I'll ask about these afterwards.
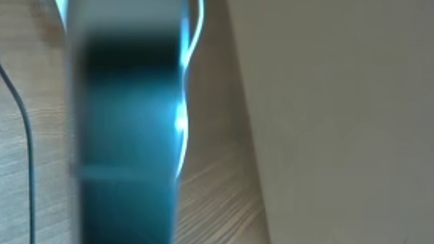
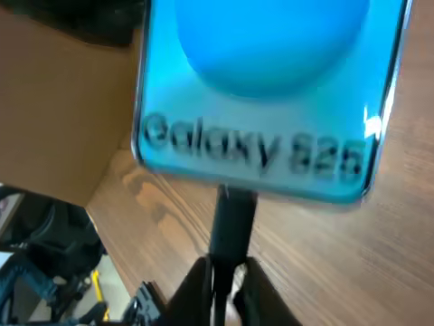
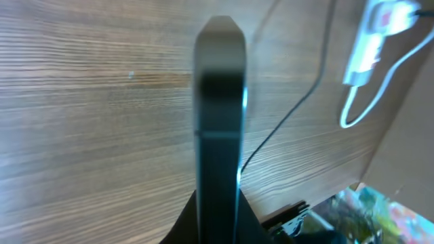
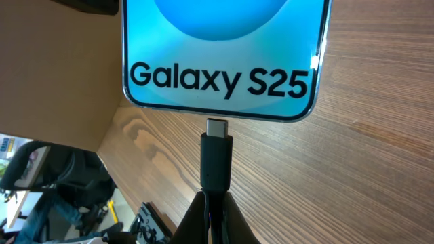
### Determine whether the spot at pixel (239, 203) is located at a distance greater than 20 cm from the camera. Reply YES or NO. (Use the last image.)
YES.

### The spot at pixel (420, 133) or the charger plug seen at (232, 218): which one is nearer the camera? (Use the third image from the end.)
charger plug seen at (232, 218)

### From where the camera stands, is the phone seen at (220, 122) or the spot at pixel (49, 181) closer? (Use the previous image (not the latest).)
phone seen at (220, 122)

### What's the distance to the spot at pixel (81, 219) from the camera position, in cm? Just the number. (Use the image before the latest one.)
25.2

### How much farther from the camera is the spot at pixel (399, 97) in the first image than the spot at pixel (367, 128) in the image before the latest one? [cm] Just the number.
22.2

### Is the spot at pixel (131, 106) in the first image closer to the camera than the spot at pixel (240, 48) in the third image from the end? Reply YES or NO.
YES.

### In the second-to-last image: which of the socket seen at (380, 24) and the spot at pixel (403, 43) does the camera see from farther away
spot at pixel (403, 43)

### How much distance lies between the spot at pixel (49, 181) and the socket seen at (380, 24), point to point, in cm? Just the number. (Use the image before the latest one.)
50.7

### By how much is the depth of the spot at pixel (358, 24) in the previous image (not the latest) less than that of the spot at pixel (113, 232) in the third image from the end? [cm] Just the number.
33.0

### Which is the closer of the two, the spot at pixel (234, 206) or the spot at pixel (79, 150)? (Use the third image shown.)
spot at pixel (234, 206)

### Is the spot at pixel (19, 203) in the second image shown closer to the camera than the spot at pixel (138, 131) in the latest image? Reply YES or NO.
NO.

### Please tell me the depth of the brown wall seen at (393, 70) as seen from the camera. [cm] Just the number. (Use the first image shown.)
85.7

